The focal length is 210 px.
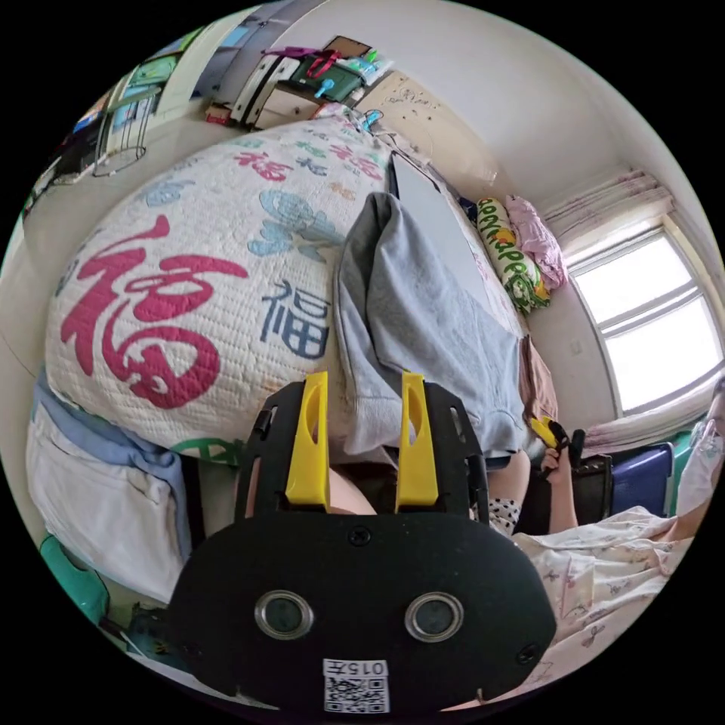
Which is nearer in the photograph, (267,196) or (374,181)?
(267,196)

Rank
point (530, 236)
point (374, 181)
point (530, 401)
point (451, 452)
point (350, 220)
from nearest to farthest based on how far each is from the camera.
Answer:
point (451, 452) < point (350, 220) < point (374, 181) < point (530, 401) < point (530, 236)

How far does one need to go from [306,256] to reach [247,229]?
0.277 ft

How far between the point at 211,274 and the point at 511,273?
1.551m

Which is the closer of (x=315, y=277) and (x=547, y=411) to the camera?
(x=315, y=277)

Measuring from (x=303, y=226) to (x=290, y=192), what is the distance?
0.091 metres

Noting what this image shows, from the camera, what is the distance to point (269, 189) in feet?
0.776

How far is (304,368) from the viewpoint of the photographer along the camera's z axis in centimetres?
19.9

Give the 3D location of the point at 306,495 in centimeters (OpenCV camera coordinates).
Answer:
(-1.9, 4.1, 6.1)

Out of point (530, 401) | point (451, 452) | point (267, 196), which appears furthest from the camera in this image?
point (530, 401)

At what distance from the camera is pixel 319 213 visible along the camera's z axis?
0.951 ft

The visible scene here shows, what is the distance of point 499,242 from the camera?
3.784ft

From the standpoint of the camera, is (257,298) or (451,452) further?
(257,298)

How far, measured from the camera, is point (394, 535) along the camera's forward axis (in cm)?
4.5

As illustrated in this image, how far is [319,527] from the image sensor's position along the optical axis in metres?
0.047

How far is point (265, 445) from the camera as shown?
0.247 feet

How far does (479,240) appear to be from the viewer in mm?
1230

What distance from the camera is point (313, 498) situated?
0.060m

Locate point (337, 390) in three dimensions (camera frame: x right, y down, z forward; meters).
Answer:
(-0.028, 0.021, 0.215)

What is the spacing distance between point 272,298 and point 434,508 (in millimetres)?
215

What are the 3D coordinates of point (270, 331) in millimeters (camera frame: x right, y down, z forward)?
(-87, -35, 185)

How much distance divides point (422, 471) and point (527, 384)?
868 mm

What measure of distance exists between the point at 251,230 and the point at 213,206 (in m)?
0.063
